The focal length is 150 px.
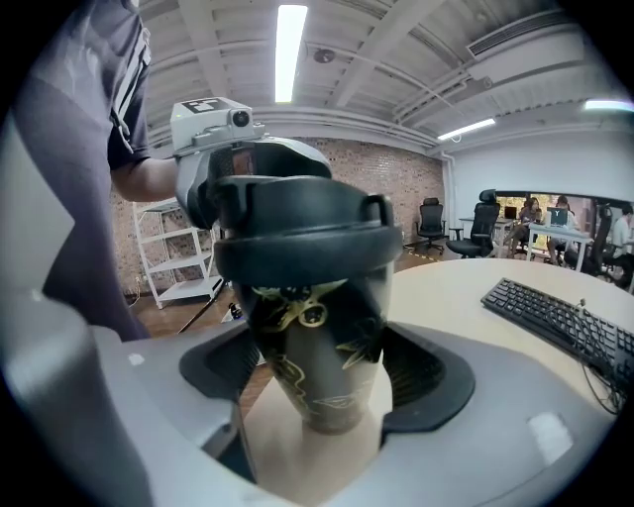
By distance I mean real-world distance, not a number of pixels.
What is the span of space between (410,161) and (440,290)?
3.914 meters

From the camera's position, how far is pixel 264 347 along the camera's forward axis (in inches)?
2.49

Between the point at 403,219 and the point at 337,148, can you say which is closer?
the point at 337,148

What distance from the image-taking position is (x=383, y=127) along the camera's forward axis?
2230 millimetres

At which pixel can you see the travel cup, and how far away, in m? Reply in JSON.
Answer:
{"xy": [317, 348], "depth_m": 0.056}

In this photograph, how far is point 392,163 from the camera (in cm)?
282.1

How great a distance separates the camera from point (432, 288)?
311mm

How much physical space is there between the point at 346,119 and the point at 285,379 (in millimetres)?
3040

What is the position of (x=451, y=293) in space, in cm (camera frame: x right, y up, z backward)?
(30.2, -10.0, -27.3)

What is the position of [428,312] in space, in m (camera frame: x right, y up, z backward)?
(0.209, -0.121, -0.241)

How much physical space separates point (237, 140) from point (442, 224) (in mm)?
3666

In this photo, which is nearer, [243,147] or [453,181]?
[243,147]

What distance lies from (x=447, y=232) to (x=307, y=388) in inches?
191.02

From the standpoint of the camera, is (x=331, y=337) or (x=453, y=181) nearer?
(x=331, y=337)

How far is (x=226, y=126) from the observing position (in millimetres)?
110

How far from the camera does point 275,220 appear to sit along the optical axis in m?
0.047

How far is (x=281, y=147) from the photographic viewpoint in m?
0.131

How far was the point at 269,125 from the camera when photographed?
1.980 m
